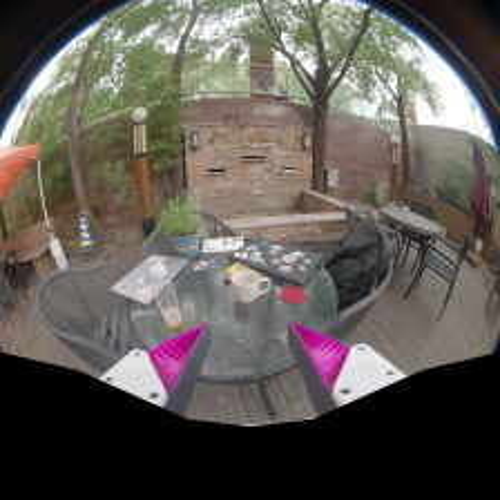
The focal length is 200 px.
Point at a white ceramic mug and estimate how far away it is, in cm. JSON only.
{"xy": [251, 291], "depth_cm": 60.2}
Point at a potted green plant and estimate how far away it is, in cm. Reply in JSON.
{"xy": [179, 219], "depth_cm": 87.2}
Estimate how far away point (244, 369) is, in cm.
41.3
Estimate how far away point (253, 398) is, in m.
1.050
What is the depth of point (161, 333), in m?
0.504
